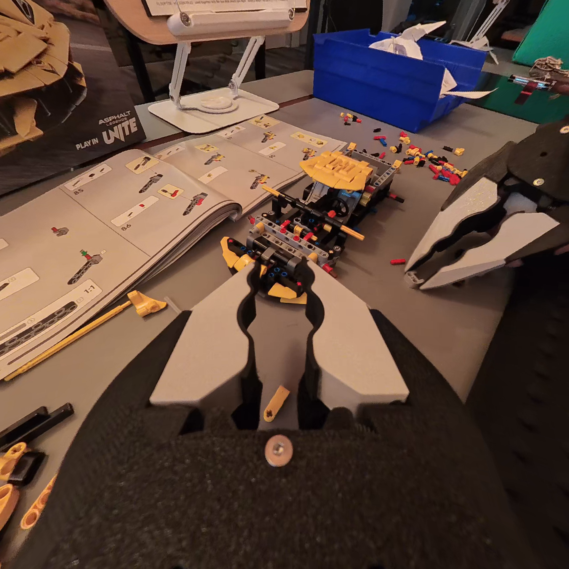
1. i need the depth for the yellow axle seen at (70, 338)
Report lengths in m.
0.182 meters
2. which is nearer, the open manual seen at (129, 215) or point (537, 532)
point (537, 532)
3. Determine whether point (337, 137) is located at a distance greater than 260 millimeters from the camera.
yes
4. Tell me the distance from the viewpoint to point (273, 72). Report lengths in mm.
3085 millimeters
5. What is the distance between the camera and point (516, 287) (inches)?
9.2 inches
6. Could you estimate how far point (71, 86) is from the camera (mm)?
286 millimeters
